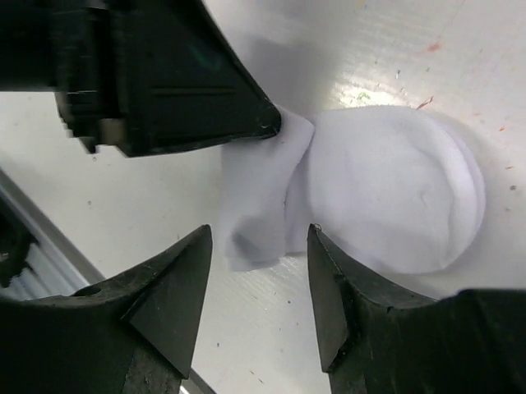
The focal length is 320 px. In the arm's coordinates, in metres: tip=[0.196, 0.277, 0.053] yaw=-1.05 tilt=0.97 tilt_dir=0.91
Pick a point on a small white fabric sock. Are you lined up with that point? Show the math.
Small white fabric sock: at (388, 178)
Spot straight below the gripper: (300, 226)
Error right in the image ≈ 0.049 m
Error up in the image ≈ 0.027 m
Image right, in the arm's axes = (cos(yaw), sin(yaw)) = (cos(-1.05), sin(-1.05)) = (0.498, -0.867)
Image up, in the arm's axes = (-sin(yaw), cos(yaw)) = (0.867, 0.498)
Move = error right × image right + error up × image up = 0.049 × (0.498, -0.867) + 0.027 × (0.867, 0.498) = (0.048, -0.029) m
Goal = tip + move = (0.196, 0.277) + (0.048, -0.029) = (0.244, 0.248) m
Distance to move = √(0.048² + (-0.029)²) = 0.056 m
Lined up (within 0.02 m)? 0.056 ≥ 0.02, so no
